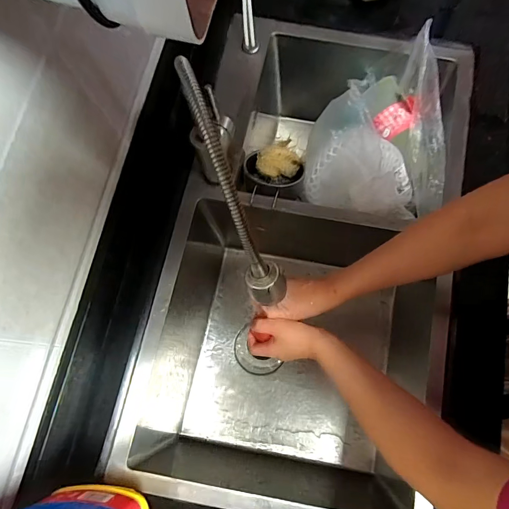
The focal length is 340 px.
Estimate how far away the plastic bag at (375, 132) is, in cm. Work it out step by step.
Opposite edges: (426, 21), (424, 214)
Actual size ~ 33.1 cm
Apparent size = sqrt((426 - 424)**2 + (214 - 21)**2) = 193 px
Distance from the camera = focal length * actual size / apparent size = 340 * 33.1 / 193 = 58.3 cm
